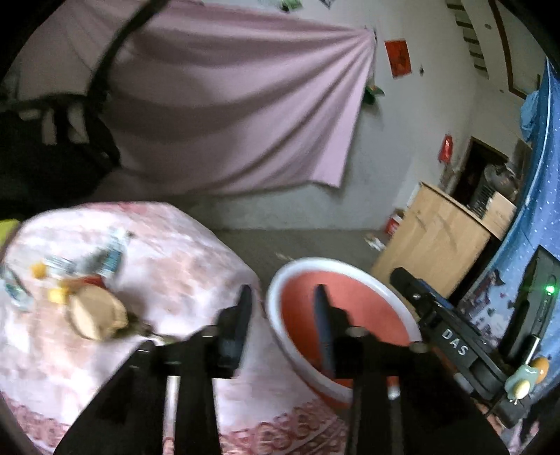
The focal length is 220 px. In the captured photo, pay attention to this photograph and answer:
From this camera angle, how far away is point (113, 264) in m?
0.18

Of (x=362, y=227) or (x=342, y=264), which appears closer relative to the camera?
(x=342, y=264)

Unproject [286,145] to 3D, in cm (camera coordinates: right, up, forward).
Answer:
(2.8, 48.0, 107.5)

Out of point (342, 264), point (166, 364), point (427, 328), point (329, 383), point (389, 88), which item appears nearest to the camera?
point (166, 364)

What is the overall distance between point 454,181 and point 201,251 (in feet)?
14.37

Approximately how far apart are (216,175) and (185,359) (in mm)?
1027

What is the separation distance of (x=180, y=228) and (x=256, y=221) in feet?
3.54

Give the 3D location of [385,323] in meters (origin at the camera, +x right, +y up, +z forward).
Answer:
(0.208, -0.175, 0.370)

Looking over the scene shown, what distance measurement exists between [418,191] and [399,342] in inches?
29.75

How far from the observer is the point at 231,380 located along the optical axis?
139 mm

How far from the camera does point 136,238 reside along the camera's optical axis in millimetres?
220

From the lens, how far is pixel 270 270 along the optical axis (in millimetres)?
1131

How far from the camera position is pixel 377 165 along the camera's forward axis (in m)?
1.62

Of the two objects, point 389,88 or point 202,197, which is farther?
point 389,88

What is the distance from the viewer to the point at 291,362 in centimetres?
21.7

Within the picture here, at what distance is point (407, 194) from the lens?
86.45 inches

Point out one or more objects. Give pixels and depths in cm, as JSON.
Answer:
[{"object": "table", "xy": [175, 252], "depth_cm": 23.7}]

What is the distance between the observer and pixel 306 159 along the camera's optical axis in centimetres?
120.5
